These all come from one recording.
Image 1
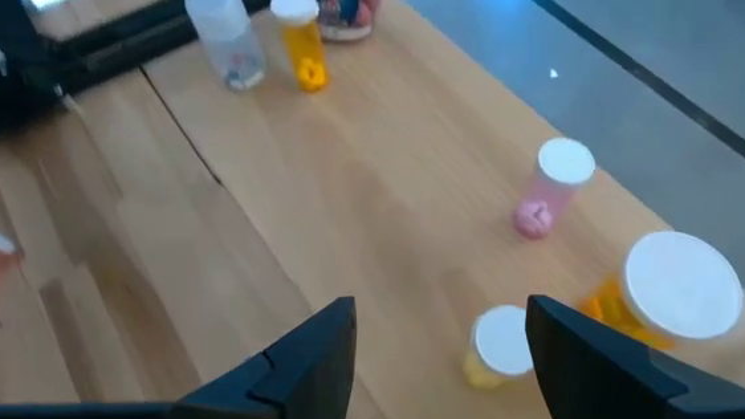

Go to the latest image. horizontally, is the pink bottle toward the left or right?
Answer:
right
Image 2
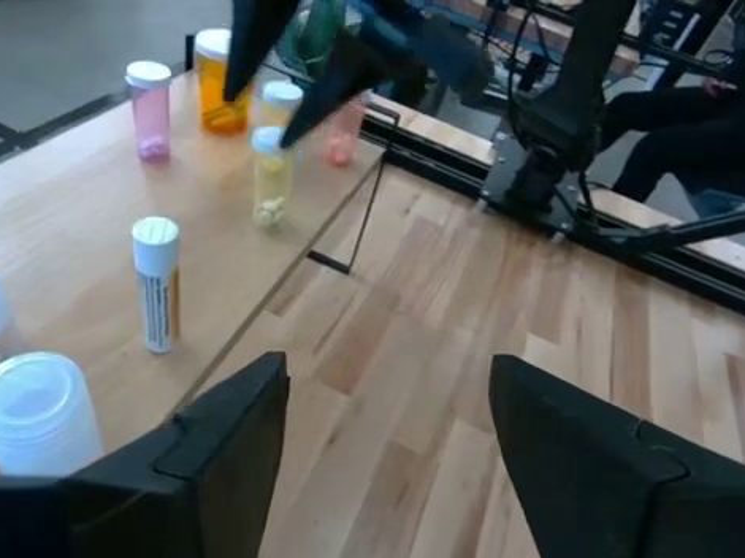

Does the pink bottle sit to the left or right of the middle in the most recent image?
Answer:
left
